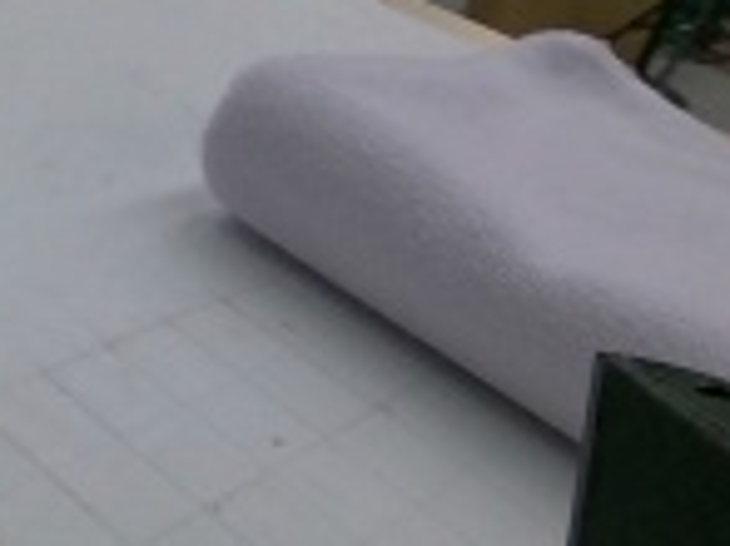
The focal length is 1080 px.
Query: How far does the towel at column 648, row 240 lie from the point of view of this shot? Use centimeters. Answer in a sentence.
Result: Measured from the camera, the towel at column 648, row 240 is 27.8 centimeters away.
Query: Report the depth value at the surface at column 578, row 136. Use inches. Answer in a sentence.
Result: The depth of the surface at column 578, row 136 is 13.6 inches.
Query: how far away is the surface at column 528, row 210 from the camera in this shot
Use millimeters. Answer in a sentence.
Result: From where the picture was taken, the surface at column 528, row 210 is about 265 millimeters away.
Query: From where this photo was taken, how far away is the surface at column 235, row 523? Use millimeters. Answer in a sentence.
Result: The range from the camera to the surface at column 235, row 523 is 199 millimeters.
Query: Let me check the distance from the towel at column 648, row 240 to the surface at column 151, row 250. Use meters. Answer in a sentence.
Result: As the crow flies, the towel at column 648, row 240 to the surface at column 151, row 250 is 0.119 meters.
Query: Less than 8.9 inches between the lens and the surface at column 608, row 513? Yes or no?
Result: Yes
